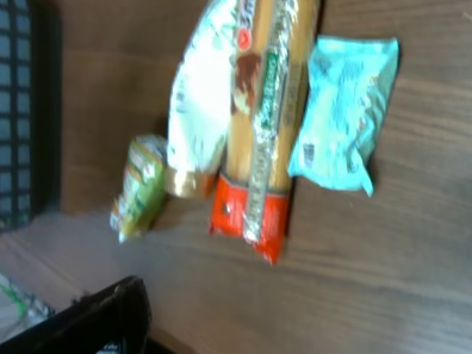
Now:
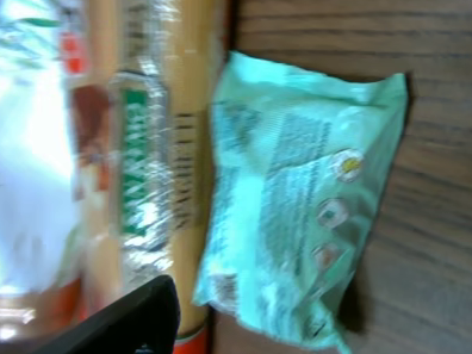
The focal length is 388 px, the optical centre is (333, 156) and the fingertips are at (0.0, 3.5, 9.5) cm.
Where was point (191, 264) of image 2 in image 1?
[288, 148]
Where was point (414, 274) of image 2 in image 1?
[404, 143]
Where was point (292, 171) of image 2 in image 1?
[346, 84]
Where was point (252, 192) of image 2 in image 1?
[327, 95]
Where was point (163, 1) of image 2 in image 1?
[292, 13]
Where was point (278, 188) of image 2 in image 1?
[340, 92]
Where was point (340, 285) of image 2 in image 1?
[366, 146]
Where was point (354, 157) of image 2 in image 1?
[374, 76]
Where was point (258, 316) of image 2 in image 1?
[325, 161]
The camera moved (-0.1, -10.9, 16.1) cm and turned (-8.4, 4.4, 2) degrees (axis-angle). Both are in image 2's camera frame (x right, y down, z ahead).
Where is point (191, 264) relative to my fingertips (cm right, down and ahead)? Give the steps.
In image 1: (288, 148)
Lens distortion: small
With the camera's turn undone = (288, 148) rotated by (8.4, -4.4, -2) degrees = (255, 92)
Parallax in y = 92 - 264 = -172 px
Pixels from centre = 92 - 156 = -64 px
Depth = (focal length * move down - pixels from centre * move ahead) / parallax = (388 * (-10.9) - (-64) * 16.1) / (-172) = (-4229.2 - (-1030.4)) / (-172) = -3198.8 / (-172) = 18.6 cm
Right of the camera = (x - centre x) * depth / focal length = (191 - 333) * 18.6 / 388 = -6.8 cm
Down from the camera = (y - centre y) * depth / focal length = (264 - 156) * 18.6 / 388 = 5.2 cm
From the fingertips = (right, down, depth) - fingertips = (-6.8, 5.2, 18.6) - (0.0, 3.5, 9.5) = (-6.8, 1.7, 9.1) cm
Between the fingers? no
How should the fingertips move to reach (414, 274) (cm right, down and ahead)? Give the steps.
In image 1: (404, 143)
Lens distortion: small
With the camera's turn undone = (404, 143) rotated by (8.4, -4.4, -2) degrees = (373, 84)
Parallax in y = 84 - 274 = -190 px
Pixels from centre = 84 - 156 = -72 px
Depth = (focal length * move down - pixels from centre * move ahead) / parallax = (388 * (-10.9) - (-72) * 16.1) / (-190) = (-4229.2 - (-1159.2)) / (-190) = -3070 / (-190) = 16.2 cm
Right of the camera = (x - centre x) * depth / focal length = (414 - 333) * 16.2 / 388 = 3.4 cm
Down from the camera = (y - centre y) * depth / focal length = (274 - 156) * 16.2 / 388 = 4.9 cm
From the fingertips = (right, down, depth) - fingertips = (3.4, 4.9, 16.2) - (0.0, 3.5, 9.5) = (3.4, 1.4, 6.7) cm
Between the fingers? no
